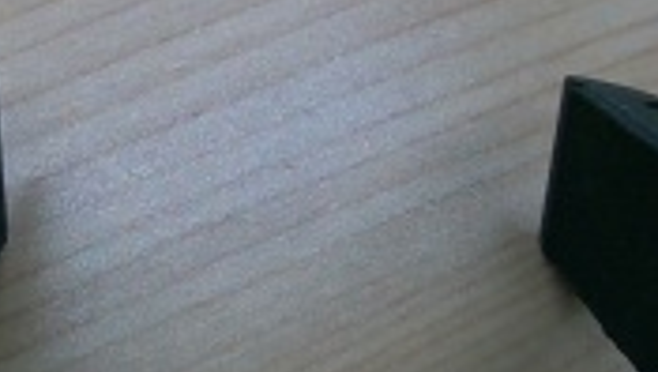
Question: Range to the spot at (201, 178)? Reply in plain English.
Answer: Relative to the camera, the spot at (201, 178) sits at a depth of 11.0 cm.

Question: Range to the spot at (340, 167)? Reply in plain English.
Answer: Relative to the camera, the spot at (340, 167) sits at a depth of 11.4 cm.

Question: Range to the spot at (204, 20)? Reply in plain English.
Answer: Relative to the camera, the spot at (204, 20) sits at a depth of 11.9 cm.

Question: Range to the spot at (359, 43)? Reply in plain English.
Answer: Relative to the camera, the spot at (359, 43) sits at a depth of 12.2 cm.

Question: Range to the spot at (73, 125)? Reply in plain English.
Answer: Relative to the camera, the spot at (73, 125) sits at a depth of 11.0 cm.

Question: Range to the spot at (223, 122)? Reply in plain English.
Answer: Relative to the camera, the spot at (223, 122) sits at a depth of 11.4 cm.

